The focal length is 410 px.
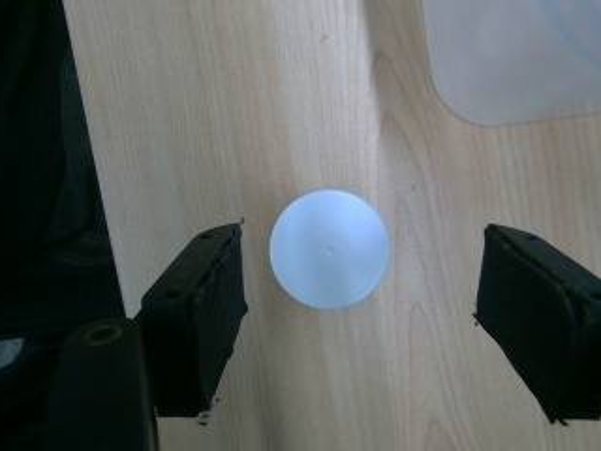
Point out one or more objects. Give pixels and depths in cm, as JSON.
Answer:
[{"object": "cap", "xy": [329, 250], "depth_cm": 13.9}]

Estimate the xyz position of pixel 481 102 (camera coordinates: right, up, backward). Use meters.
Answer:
(0.085, 0.058, -0.185)

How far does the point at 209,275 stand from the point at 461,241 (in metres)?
0.14

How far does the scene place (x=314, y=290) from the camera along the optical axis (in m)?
0.14

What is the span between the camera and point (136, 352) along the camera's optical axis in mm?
67

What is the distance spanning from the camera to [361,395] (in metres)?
0.20

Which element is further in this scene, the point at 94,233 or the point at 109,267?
the point at 109,267

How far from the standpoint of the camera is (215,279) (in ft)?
0.28

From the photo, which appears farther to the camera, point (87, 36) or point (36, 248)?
point (36, 248)

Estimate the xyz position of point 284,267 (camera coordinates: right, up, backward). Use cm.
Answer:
(-0.5, -1.4, -14.1)

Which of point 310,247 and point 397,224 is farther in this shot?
point 397,224

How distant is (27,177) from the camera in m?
0.26

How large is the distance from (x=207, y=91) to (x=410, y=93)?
0.304 feet

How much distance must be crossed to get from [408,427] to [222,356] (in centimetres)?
14.8

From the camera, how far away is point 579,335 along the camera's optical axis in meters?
0.07

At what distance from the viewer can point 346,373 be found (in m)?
0.20

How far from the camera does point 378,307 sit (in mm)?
193

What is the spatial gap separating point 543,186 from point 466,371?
0.317 feet
